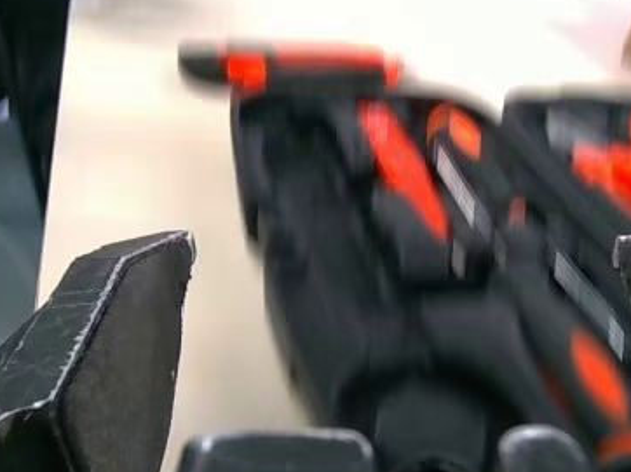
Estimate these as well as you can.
Farther one, pixel [577, 296] or pixel [72, 98]? Pixel [72, 98]
Report the depth value at pixel [272, 335]. A rough figure will do. Approximately 24 centimetres
How far off is pixel [529, 305] from whoever took this picture? A rough figure will do. Approximately 24 centimetres
Tell me the depth offset from pixel [373, 239] to pixel [382, 105]. A rough figure will do. Approximately 8 centimetres
What's the depth to pixel [265, 194]? A rough figure will do. Approximately 28 centimetres
